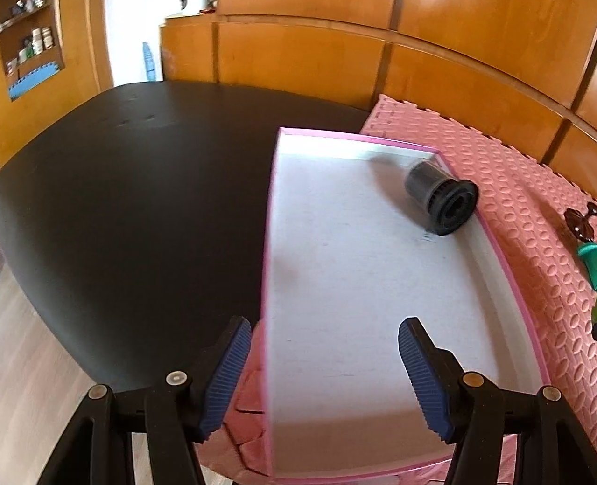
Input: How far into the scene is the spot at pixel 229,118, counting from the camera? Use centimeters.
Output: 44.3 centimeters
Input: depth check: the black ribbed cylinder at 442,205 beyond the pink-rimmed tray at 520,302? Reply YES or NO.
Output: YES
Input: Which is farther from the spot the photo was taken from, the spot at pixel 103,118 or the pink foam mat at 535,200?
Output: The spot at pixel 103,118
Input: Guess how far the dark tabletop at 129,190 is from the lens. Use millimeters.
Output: 315 millimeters
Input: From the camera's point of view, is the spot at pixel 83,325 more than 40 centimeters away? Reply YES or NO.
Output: NO
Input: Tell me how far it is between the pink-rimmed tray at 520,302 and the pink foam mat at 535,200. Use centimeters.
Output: 26.2 centimeters
